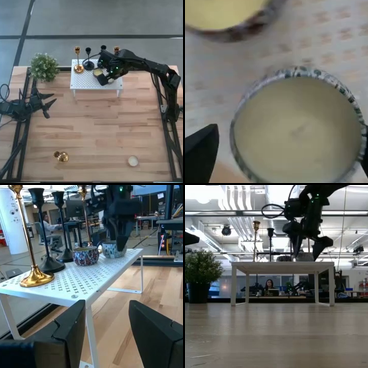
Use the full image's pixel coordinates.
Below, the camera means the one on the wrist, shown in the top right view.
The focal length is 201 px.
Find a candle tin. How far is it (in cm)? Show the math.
Position in the image: (295, 137)
Edge pixels: (233, 155), (360, 112)
Size in pixels = √((360 − 233)² + (155 − 112)²) = 134 px
Physical size ≈ 5.9 cm
Distance = focal length × physical size / size in pixels = 201 × 5.9 / 134 = 8.9 cm
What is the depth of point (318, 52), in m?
0.108
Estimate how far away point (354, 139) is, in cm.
8.7
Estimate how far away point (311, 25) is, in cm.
10.5
